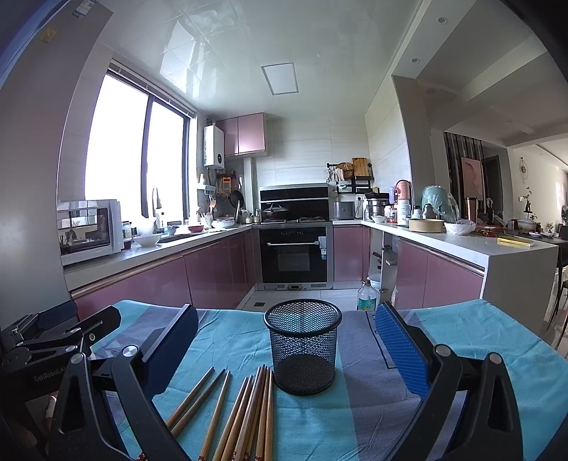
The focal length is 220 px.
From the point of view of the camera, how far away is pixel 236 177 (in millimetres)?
2902

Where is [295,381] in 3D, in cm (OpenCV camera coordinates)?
(1.1, 15.7, 21.7)

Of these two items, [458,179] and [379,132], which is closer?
[379,132]

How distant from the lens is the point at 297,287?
249.3 centimetres

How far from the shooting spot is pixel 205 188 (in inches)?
91.31

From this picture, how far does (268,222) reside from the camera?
2581 millimetres

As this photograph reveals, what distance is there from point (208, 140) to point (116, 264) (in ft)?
7.203

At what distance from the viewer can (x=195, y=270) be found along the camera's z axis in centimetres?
123.9

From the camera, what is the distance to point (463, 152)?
2.383 metres

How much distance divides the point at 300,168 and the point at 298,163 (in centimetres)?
8.3

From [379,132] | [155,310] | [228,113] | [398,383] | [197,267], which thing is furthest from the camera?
[228,113]

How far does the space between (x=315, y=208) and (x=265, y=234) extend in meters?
0.755

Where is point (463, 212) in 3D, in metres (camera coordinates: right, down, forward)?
(2.780, -0.512, 2.548)

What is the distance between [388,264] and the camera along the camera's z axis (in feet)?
5.306

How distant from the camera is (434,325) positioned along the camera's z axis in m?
0.314

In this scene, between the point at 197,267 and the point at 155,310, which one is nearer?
the point at 155,310

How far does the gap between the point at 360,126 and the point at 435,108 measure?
3.847 ft

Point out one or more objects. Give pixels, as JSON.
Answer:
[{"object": "black mesh cup", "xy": [304, 346]}]
